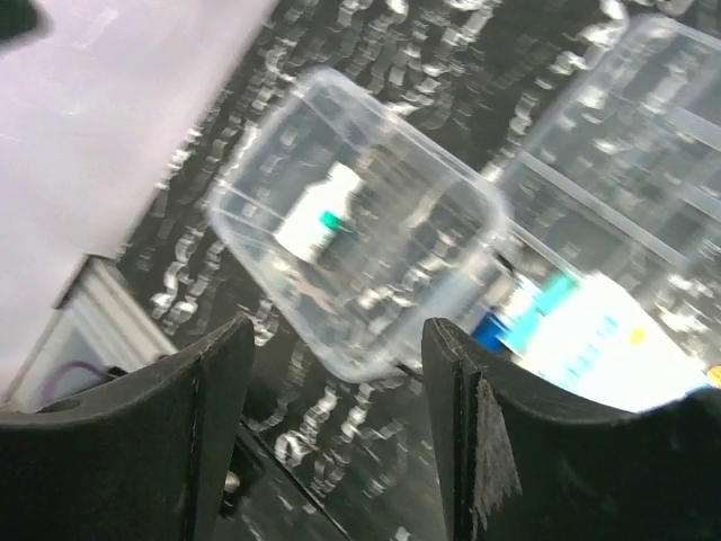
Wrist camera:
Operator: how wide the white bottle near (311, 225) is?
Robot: 0.051 meters.
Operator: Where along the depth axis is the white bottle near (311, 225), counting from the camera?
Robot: 0.431 meters.
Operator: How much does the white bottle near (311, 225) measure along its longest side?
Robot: 0.101 meters.
